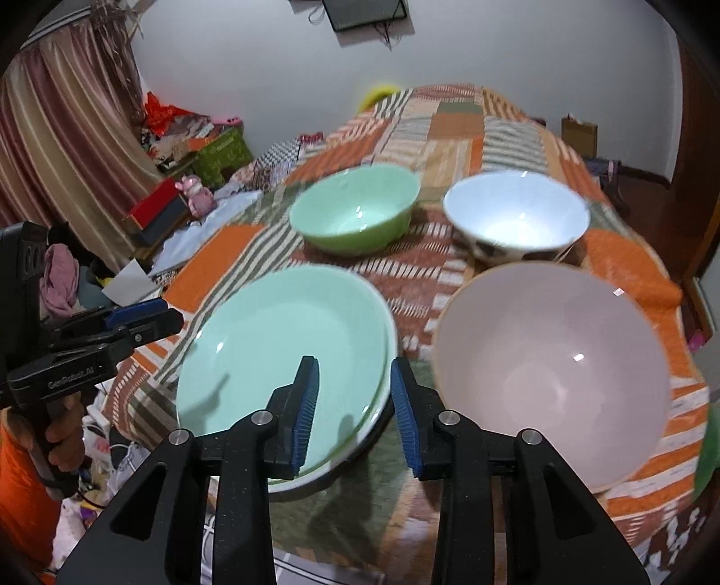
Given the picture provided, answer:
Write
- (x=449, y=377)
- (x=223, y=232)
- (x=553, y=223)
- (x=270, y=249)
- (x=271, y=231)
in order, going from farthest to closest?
1. (x=223, y=232)
2. (x=271, y=231)
3. (x=270, y=249)
4. (x=553, y=223)
5. (x=449, y=377)

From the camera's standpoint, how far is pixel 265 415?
2.97 inches

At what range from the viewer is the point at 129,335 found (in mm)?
135

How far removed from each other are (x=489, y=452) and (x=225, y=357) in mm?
224

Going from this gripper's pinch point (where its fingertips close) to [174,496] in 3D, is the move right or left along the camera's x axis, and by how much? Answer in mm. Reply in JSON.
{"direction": "left", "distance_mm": 41}

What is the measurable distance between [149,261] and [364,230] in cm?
111.2

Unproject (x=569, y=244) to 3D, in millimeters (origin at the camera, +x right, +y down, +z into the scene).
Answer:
(166, -41, 161)

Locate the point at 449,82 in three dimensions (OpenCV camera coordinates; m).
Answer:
(0.531, -1.176, 1.104)

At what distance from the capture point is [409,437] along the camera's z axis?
74 mm

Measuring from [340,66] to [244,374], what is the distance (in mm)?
1660

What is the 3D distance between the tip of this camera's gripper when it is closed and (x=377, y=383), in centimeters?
3.4

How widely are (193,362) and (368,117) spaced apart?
0.695m

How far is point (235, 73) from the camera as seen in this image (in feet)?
4.023

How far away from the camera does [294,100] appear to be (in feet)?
4.495

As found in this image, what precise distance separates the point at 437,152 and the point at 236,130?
168.2 centimetres

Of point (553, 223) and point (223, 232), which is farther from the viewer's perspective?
point (223, 232)

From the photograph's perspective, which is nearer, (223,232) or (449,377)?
(449,377)

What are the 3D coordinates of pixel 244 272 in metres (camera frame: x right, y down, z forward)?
(-0.137, -0.033, 0.335)

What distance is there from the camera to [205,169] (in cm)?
135.2

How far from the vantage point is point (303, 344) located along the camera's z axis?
0.213m

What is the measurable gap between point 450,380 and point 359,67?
166.7 centimetres

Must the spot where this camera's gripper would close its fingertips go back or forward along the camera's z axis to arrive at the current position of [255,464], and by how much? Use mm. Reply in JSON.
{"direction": "back", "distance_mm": 73}

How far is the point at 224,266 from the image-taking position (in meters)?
0.368

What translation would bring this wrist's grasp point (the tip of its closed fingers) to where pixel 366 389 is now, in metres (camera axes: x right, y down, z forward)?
(0.008, 0.017, 0.031)

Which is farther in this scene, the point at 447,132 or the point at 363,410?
the point at 447,132

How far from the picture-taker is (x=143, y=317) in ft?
0.500

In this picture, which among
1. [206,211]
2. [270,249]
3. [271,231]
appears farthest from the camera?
[206,211]
